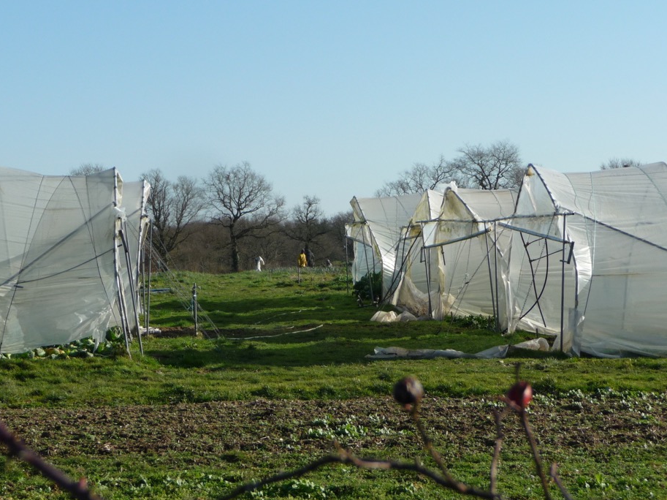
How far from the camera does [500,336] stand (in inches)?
741

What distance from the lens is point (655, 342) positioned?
52.8 feet

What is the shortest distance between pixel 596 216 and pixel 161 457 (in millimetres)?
11581

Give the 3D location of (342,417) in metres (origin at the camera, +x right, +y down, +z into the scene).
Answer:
(0.11, 2.01, 10.20)

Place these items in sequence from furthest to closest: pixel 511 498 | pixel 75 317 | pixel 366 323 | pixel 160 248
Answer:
pixel 160 248 > pixel 366 323 > pixel 75 317 > pixel 511 498

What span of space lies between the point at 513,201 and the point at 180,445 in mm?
18944

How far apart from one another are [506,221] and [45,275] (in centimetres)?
1033

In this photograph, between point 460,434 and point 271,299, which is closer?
point 460,434

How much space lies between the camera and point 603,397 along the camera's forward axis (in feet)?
37.5

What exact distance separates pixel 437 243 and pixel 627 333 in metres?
6.62

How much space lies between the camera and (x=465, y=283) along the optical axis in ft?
74.8

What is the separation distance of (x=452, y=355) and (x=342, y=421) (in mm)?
6312

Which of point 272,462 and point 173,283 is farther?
point 173,283

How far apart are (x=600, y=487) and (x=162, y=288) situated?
1106 inches

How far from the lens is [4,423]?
9495 mm

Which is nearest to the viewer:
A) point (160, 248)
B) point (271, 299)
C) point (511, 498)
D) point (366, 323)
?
point (511, 498)

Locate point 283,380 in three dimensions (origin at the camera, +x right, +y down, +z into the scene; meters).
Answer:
(-0.81, 2.12, 13.68)

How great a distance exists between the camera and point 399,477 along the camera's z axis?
796 centimetres

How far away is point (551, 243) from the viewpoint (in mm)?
19168

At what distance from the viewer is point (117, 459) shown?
27.7 ft

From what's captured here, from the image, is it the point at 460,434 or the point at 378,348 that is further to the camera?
the point at 378,348

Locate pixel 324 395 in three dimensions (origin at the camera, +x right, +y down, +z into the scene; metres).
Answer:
(-0.13, 2.09, 12.16)

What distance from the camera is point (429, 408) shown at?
10.8 metres
